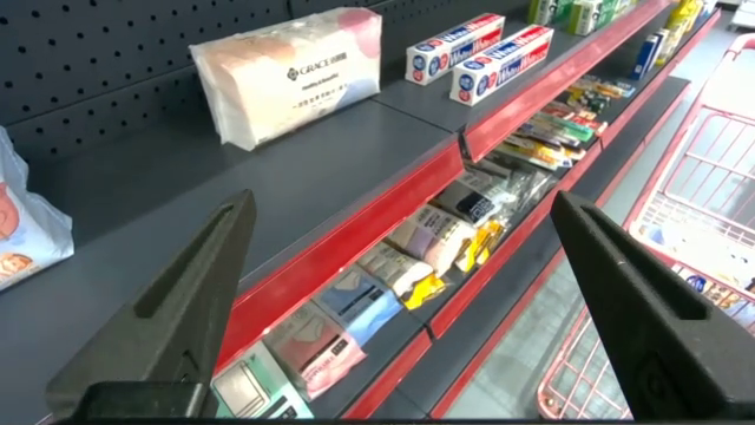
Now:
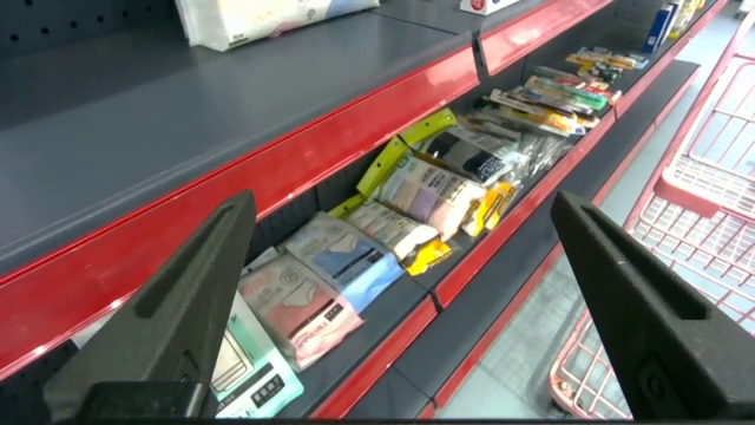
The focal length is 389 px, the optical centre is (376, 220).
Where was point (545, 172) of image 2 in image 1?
[533, 207]
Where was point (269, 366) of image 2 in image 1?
[283, 399]
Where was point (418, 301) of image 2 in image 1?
[414, 334]
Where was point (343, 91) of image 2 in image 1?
[351, 205]
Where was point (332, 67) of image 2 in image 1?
[341, 175]
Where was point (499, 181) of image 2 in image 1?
[489, 220]
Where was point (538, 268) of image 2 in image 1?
[530, 287]
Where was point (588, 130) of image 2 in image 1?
[574, 162]
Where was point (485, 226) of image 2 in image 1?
[476, 261]
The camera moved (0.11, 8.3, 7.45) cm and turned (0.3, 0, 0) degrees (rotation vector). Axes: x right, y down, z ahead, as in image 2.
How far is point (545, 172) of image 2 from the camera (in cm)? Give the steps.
In image 1: (533, 207)
Lens distortion: small
Without the rotation = (533, 207) rotated by (-0.3, 0, 0) degrees = (533, 209)
Parallax in y = 209 − 172 = 37 px
Pixels from centre = 209 − 220 = -11 px
Depth = (focal length × move down − pixels from centre × move ahead) / parallax = (389 × 8.3 − (-11) × 7.45) / 37 = (3228.7 − (-81.95)) / 37 = 3310.65 / 37 = 89.5 cm
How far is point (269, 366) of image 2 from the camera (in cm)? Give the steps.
In image 1: (283, 399)
Lens distortion: small
Without the rotation = (283, 399) rotated by (-0.3, 0, 0) degrees = (283, 401)
Parallax in y = 401 − 366 = 35 px
Pixels from centre = 401 − 220 = 181 px
Depth = (focal length × move down − pixels from centre × move ahead) / parallax = (389 × 8.3 − 181 × 7.45) / 35 = (3228.7 − 1348.45) / 35 = 1880.25 / 35 = 53.7 cm
